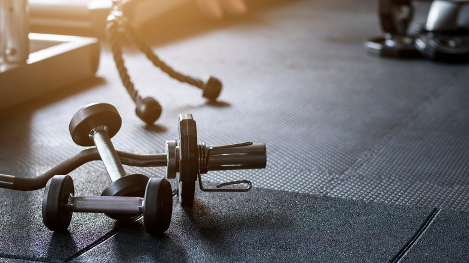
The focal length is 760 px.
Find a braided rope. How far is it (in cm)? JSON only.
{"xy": [145, 48], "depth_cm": 208.3}
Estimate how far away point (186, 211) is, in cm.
143.1
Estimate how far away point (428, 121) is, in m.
1.955
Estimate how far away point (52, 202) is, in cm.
127.2
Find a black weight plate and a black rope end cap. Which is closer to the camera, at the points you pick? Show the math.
Black weight plate: pixel (187, 158), depth ≈ 129.2 cm
Black rope end cap: pixel (148, 110), depth ≈ 189.2 cm
Comparison: 129.2 < 189.2
Closer: black weight plate
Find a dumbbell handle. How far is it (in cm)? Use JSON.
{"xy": [106, 204], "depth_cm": 127.7}
